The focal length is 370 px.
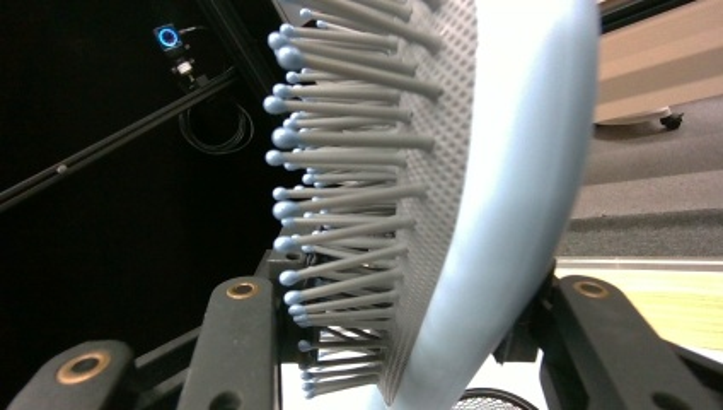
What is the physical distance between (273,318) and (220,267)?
4.410 ft

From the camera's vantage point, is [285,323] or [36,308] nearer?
[285,323]

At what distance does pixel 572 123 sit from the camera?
48mm

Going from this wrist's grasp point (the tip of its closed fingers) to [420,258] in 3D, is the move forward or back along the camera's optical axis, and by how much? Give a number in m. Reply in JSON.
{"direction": "back", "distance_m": 0.041}

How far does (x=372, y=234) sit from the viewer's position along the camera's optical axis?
78mm

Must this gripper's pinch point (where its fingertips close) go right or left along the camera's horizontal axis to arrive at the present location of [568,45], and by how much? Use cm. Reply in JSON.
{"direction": "right", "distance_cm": 1.7}

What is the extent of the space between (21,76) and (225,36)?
0.561m

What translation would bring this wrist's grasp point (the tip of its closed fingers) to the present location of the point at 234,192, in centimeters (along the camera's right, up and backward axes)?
(-47.4, 5.1, -125.2)

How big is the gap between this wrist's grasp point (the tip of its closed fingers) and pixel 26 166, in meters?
1.218

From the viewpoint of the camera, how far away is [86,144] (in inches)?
41.37

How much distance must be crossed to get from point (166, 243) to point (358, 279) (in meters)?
1.284

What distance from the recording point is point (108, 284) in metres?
1.073

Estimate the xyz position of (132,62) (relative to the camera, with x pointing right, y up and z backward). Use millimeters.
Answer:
(-715, 444, -1151)

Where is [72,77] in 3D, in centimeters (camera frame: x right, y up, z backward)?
(-81.7, 35.9, -104.2)

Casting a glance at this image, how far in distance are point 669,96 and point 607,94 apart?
151 mm

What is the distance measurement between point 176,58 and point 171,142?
28.3cm

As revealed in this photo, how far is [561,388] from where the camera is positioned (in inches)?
2.63

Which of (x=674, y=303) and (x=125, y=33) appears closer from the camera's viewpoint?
(x=674, y=303)

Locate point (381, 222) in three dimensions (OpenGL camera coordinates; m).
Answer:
(0.004, -0.004, -0.075)

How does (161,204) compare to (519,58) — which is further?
(161,204)

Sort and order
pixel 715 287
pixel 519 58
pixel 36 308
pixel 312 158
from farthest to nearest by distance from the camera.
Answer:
1. pixel 36 308
2. pixel 715 287
3. pixel 312 158
4. pixel 519 58

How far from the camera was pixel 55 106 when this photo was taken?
3.315 feet

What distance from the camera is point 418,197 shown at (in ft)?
0.228

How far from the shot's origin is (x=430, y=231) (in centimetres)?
6.8

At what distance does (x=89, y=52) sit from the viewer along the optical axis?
3.526ft

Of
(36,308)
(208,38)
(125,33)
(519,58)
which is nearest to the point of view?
(519,58)

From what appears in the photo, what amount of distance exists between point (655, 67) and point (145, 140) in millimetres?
1530
